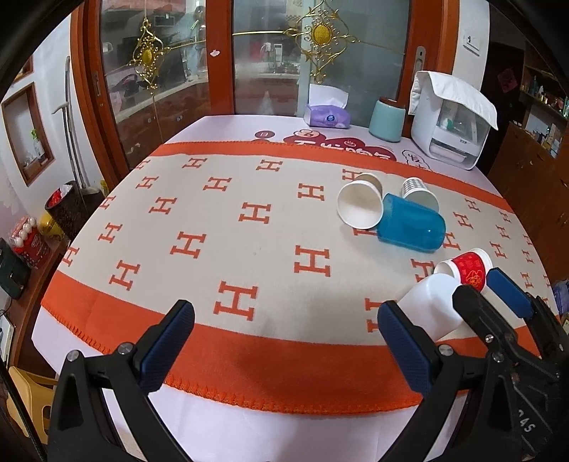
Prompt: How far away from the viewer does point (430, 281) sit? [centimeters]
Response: 15.6 centimeters

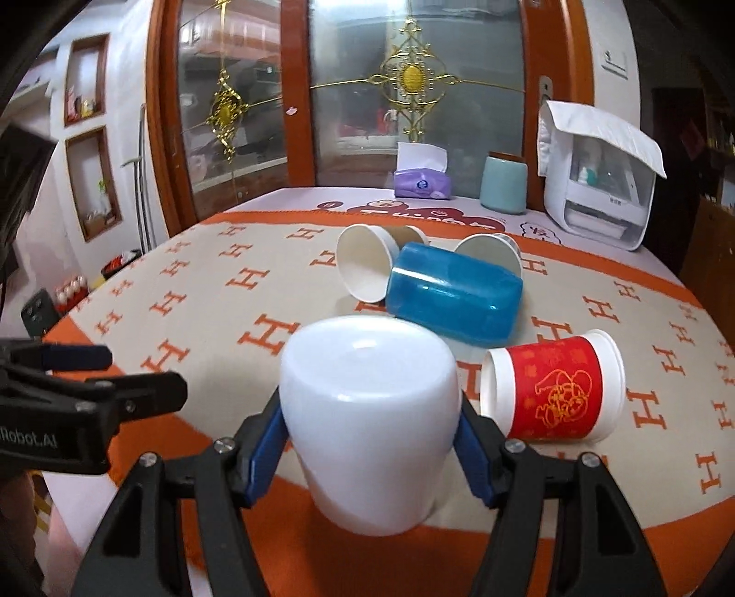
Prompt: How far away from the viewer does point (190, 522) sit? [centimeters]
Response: 10.2 centimeters

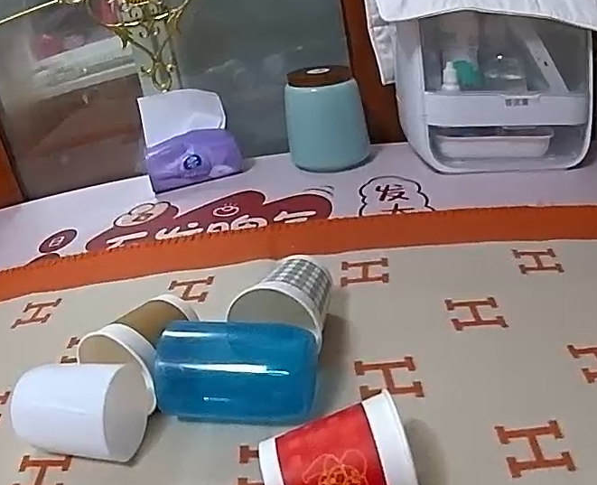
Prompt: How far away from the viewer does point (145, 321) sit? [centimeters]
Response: 38.7 centimeters

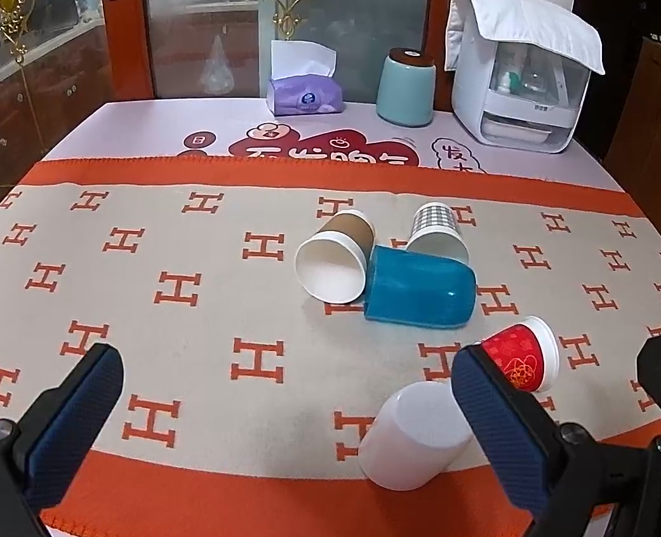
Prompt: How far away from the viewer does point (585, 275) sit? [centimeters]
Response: 45.2 centimeters

